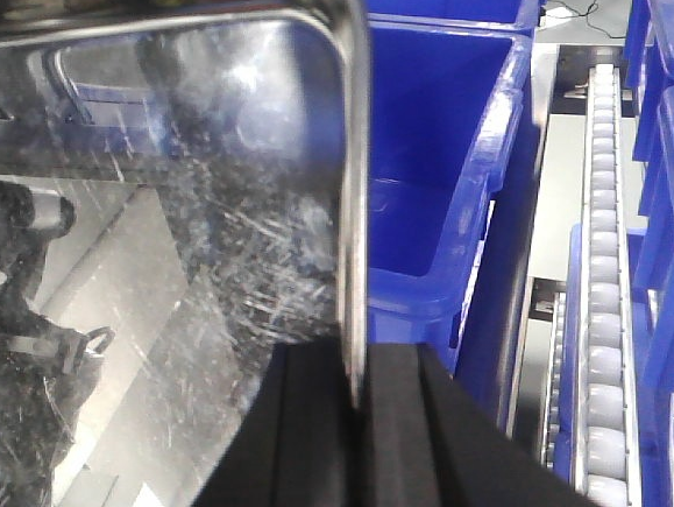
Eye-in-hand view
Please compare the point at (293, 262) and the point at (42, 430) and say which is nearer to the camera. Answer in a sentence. For the point at (293, 262) versus the point at (42, 430), closer to the camera is the point at (293, 262).
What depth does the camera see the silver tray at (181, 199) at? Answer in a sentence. The silver tray at (181, 199) appears at a camera distance of 15.6 centimeters.
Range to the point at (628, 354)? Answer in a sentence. The point at (628, 354) has a depth from the camera of 45.7 centimeters.
